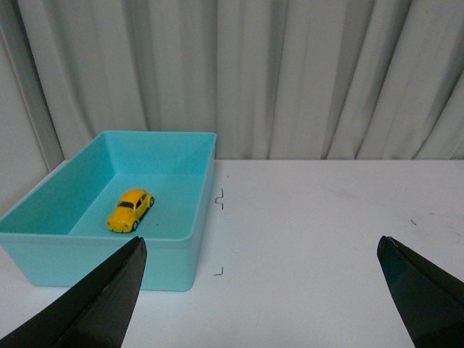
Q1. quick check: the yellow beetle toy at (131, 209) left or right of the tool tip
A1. left

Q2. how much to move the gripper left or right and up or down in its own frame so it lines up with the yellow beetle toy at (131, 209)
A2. 16.9 cm to the left and 20.5 cm down

